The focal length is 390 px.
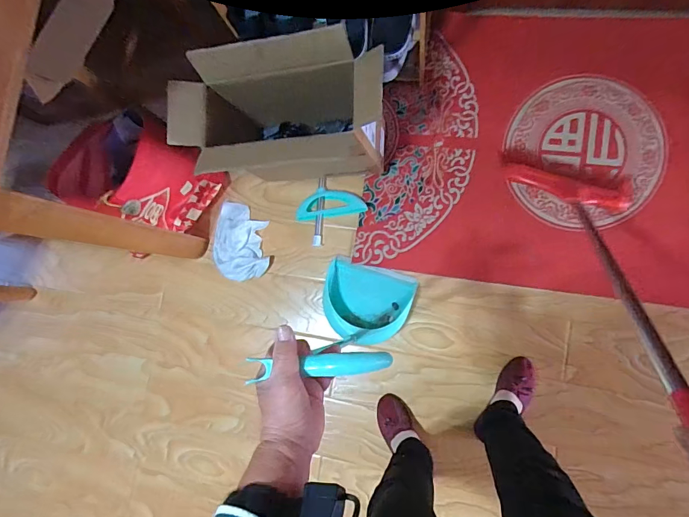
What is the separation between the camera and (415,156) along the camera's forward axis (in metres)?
1.123

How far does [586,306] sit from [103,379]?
4.649 feet

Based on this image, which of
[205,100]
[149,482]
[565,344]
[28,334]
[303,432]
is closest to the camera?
[303,432]

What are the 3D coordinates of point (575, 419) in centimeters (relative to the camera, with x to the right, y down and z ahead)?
(59.9, 41.8, 102.1)

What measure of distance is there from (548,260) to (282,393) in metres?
0.913

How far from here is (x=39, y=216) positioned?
2.379 feet

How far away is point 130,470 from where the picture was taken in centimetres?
117.6

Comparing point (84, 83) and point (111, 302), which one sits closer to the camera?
point (84, 83)

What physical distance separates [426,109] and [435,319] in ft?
1.942

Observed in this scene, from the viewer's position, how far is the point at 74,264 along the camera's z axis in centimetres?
127.2

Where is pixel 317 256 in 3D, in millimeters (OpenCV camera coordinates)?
(-78, -6, 1152)

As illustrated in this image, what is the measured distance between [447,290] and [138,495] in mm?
1105

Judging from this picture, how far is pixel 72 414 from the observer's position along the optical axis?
4.169 feet

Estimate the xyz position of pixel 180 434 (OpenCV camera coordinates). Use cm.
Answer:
(-49.2, 53.0, 118.3)

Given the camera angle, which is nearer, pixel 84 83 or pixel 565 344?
pixel 84 83

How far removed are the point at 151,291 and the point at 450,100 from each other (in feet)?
3.439

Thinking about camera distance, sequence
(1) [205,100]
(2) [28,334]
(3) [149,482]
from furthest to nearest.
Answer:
(2) [28,334]
(3) [149,482]
(1) [205,100]

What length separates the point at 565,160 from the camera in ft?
3.465

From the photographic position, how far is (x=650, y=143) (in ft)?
3.284

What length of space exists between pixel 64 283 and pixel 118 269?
0.208 m

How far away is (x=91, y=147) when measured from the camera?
1.065 metres

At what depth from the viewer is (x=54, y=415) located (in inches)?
50.66

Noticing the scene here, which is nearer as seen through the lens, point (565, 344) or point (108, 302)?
point (565, 344)
